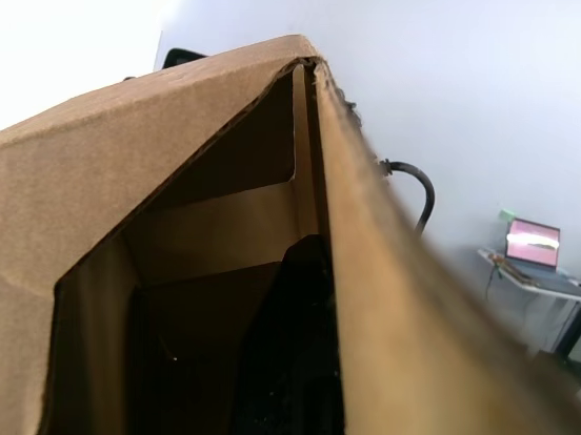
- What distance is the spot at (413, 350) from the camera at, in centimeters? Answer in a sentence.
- The estimated depth of the spot at (413, 350) from the camera is 4.2 centimeters.
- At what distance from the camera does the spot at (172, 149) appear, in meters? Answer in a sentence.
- From the lens, the spot at (172, 149) is about 0.052 meters away.
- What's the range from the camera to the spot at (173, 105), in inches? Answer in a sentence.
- Seen from the camera, the spot at (173, 105) lies at a depth of 2.1 inches.
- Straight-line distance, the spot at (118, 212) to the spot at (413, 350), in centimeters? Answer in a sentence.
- Taking depth into account, the spot at (118, 212) and the spot at (413, 350) are 3.8 centimeters apart.
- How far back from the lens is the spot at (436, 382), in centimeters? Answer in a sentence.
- The spot at (436, 382) appears at a camera distance of 3.9 centimeters.
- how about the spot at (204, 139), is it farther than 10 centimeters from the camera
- No.
